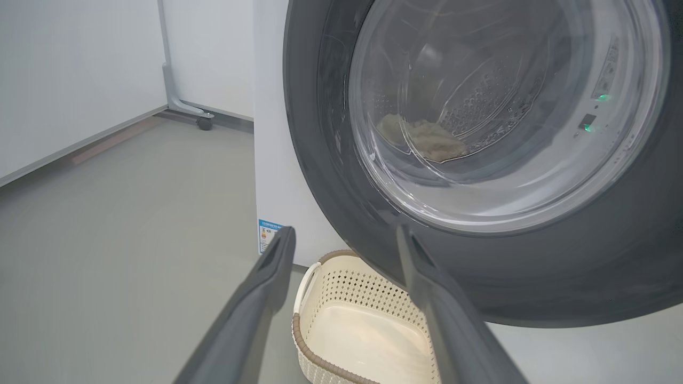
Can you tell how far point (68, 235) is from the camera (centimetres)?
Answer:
50.8 centimetres
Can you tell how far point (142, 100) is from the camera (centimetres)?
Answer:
80.2 centimetres
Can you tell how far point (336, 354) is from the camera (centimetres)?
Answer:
43.8 centimetres
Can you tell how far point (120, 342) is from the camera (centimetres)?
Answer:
38.7 centimetres
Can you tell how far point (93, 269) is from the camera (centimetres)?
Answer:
46.8 centimetres
